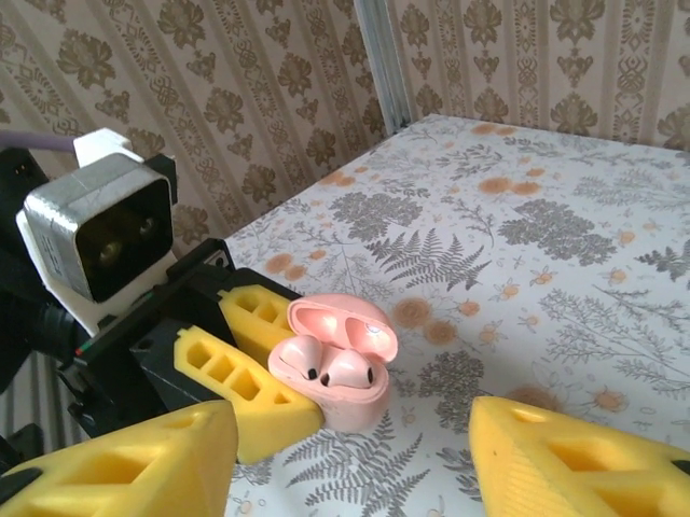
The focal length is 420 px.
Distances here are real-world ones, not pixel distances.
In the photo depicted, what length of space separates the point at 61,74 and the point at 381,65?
0.52m

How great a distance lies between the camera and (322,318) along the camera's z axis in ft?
0.55

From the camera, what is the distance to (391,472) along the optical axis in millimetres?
309

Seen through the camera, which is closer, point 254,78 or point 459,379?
point 459,379

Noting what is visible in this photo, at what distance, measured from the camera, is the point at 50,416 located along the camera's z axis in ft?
1.54

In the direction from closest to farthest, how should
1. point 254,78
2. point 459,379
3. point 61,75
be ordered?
1. point 459,379
2. point 61,75
3. point 254,78

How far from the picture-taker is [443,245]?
0.49 m

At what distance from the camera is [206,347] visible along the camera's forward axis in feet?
0.55

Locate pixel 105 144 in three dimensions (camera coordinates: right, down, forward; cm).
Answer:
(-10.2, -4.7, 17.4)

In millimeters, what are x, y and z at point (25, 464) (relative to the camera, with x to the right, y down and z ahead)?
(-51, 33, 66)

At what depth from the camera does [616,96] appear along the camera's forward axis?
52.9 centimetres

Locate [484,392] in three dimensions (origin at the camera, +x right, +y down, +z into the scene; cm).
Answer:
(10.9, 10.8, 33.6)

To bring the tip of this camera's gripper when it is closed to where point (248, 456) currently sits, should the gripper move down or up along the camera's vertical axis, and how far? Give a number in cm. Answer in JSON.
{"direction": "down", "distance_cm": 4.1}

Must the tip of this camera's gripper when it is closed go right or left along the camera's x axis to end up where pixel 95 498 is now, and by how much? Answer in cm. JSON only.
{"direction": "left", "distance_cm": 3.6}

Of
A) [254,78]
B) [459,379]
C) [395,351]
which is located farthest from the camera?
[254,78]

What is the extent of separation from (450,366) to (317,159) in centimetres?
55.0

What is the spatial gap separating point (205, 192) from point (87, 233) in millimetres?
603

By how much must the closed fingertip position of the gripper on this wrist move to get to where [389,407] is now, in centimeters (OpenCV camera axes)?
(3.3, 8.9, 25.7)

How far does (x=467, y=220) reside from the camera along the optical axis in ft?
1.70

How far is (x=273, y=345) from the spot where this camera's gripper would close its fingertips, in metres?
0.09

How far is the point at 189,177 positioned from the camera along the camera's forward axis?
0.68 meters

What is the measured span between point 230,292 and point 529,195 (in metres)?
0.44

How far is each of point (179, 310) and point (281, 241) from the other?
1.381ft

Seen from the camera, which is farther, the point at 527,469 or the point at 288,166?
the point at 288,166

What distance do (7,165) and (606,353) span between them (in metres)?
0.41

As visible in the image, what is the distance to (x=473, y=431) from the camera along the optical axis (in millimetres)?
92

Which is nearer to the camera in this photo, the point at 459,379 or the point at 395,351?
the point at 395,351
